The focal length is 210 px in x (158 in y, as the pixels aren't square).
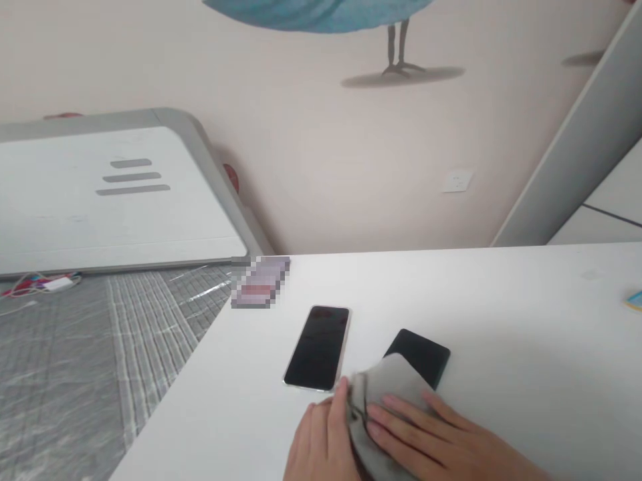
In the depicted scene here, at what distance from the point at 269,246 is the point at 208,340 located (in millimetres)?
541

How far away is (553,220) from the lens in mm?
639

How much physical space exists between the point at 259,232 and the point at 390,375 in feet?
2.336

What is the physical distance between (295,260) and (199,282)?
1.506ft

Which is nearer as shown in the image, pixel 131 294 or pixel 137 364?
pixel 137 364

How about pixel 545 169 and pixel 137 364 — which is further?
pixel 545 169

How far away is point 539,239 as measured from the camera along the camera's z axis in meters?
0.698

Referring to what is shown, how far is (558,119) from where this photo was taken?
0.713m

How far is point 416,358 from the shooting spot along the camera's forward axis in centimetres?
27.1

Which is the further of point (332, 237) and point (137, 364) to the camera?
point (332, 237)

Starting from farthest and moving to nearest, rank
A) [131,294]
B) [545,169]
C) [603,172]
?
[131,294] > [545,169] > [603,172]

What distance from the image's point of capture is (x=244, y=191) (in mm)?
775

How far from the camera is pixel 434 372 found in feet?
0.827

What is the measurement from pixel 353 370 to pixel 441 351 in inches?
4.97

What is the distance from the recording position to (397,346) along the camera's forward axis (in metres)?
0.290

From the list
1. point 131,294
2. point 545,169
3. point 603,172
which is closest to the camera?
point 603,172

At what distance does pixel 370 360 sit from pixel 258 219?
68.3 cm

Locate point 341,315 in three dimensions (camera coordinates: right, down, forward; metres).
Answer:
(0.037, 0.170, 0.357)

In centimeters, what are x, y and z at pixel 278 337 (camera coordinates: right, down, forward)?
(-6.6, 20.4, 34.0)

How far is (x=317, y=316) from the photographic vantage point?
36.3cm

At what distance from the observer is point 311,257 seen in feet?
1.784

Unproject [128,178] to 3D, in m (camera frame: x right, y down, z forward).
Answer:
(-0.515, -0.224, 0.641)

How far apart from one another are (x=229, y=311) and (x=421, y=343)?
1.126ft
